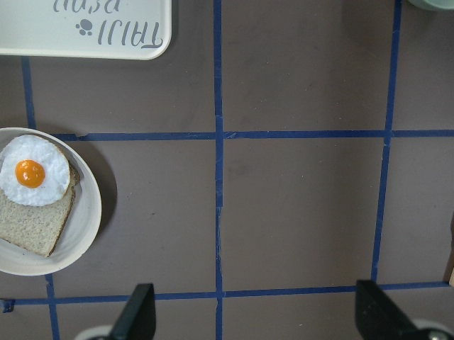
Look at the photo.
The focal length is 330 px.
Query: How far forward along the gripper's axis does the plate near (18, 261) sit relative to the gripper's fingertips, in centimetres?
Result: 28.2cm
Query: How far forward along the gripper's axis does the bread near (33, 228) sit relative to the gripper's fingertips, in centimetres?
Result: 27.4cm
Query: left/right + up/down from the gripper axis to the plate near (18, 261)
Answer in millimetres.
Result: left: 303mm, down: 101mm
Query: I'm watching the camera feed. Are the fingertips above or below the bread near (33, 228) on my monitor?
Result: below
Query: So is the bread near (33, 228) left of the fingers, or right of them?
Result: left
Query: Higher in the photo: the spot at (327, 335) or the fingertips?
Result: the fingertips
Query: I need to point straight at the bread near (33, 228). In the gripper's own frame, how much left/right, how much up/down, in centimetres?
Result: left: 27.3cm, down: 5.1cm
